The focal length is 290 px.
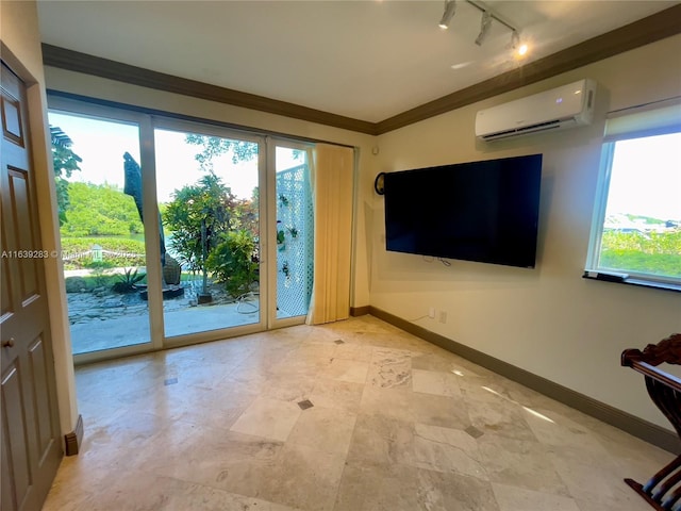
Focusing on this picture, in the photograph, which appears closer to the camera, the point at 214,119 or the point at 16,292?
the point at 16,292

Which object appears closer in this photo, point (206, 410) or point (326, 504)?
point (326, 504)

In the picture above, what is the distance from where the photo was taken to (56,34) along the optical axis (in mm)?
2104

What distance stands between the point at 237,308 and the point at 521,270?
9.85 feet

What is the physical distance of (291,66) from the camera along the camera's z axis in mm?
2469

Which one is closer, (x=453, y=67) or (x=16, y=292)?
(x=16, y=292)

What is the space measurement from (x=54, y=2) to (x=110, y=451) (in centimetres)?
274

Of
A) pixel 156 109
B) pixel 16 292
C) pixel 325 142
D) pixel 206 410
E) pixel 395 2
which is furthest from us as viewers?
pixel 325 142

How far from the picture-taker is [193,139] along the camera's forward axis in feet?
9.89

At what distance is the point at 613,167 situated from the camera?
6.56 ft

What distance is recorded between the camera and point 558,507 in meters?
1.44

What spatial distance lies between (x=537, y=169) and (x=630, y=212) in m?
0.63

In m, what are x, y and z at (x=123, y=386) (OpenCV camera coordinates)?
(-1.76, 1.07, 2.36)

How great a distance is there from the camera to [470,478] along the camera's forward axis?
159 cm

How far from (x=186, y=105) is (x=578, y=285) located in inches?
147

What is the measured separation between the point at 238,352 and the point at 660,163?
3634 millimetres

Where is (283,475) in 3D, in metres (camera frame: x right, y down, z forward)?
(-0.31, 1.21, 1.60)

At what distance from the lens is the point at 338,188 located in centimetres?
373

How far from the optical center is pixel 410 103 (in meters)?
3.18

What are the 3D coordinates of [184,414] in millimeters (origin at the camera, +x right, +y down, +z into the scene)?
(-1101, 1124, 2055)

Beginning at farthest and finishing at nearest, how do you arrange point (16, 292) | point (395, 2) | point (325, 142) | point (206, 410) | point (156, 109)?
point (325, 142), point (156, 109), point (206, 410), point (395, 2), point (16, 292)

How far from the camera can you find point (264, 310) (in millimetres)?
3572

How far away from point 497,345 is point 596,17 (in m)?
2.47
